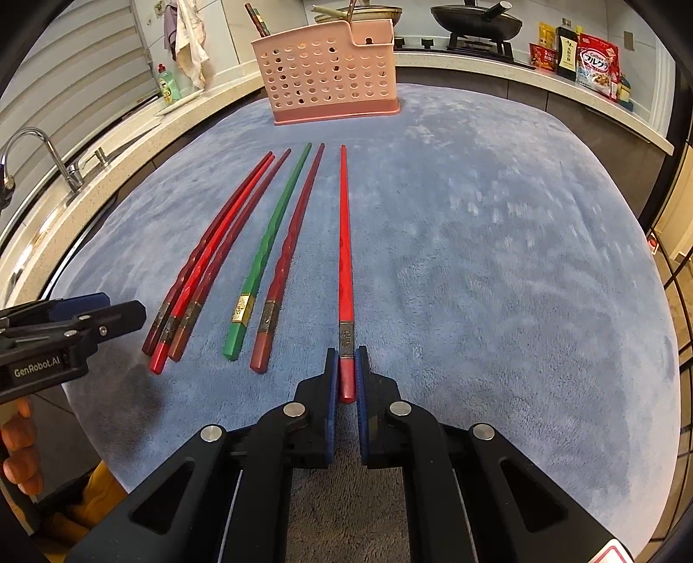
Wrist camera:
So how far away from us is the pink perforated utensil holder @ x=328, y=73 in this picture? Reply in plain English.
=> As far as I can tell, the pink perforated utensil holder @ x=328, y=73 is 26.2 centimetres from the camera.
What is the direct line distance between the spot at x=387, y=336 and the green chopstick @ x=268, y=246? Reply in plain English.
=> The straight-line distance between the spot at x=387, y=336 and the green chopstick @ x=268, y=246 is 10.1 centimetres.
The pink perforated utensil holder @ x=328, y=73 from the spot at x=370, y=241, distance? Reply in plain English.
=> The straight-line distance between the pink perforated utensil holder @ x=328, y=73 and the spot at x=370, y=241 is 26.9 centimetres.
I want to know how far the spot at x=149, y=205 is from the camera. Reply in plain English.
=> From the viewpoint of this photo, the spot at x=149, y=205 is 26.4 centimetres away.
Could you estimate how far the spot at x=408, y=79 is from the camera? Reply in plain English.
=> The distance from the camera to the spot at x=408, y=79 comes out to 55.1 centimetres.
